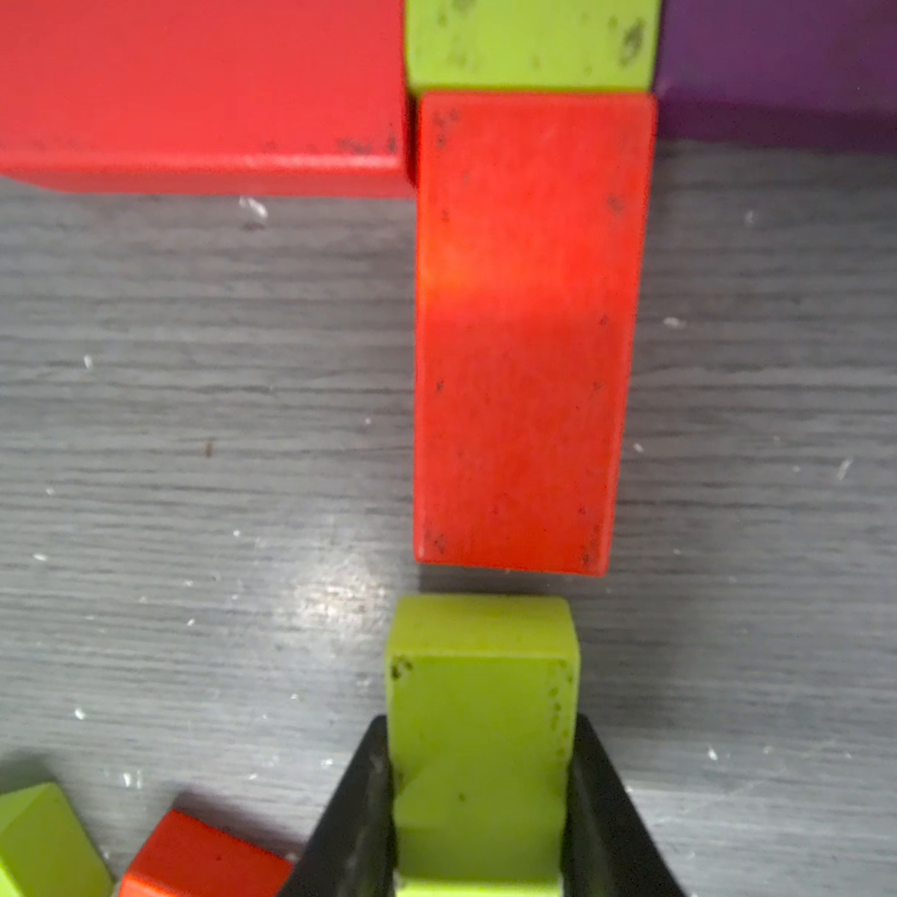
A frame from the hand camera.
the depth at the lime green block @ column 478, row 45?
0.058 m

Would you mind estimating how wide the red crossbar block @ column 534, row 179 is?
0.028 m

